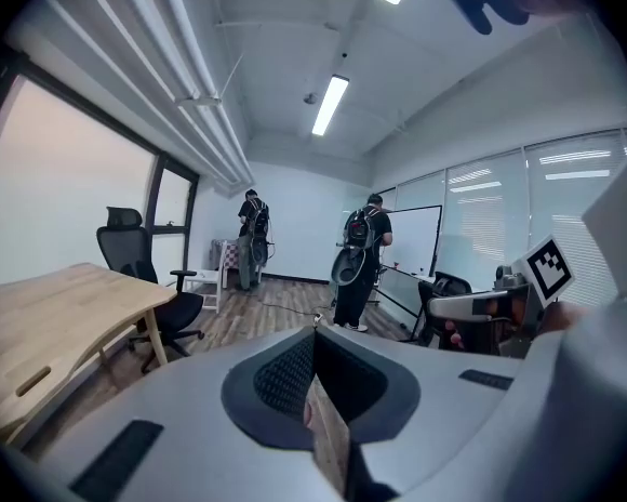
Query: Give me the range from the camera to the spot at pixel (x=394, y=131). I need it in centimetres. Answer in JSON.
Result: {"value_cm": 269.2}
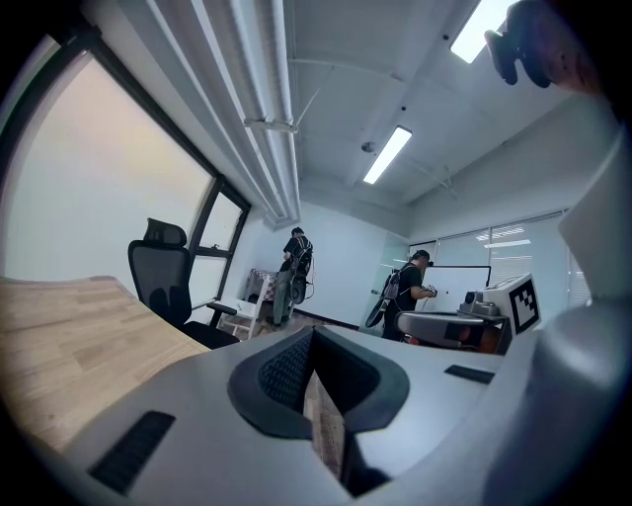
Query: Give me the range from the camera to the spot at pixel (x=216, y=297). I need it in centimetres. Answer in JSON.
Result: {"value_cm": 216.4}
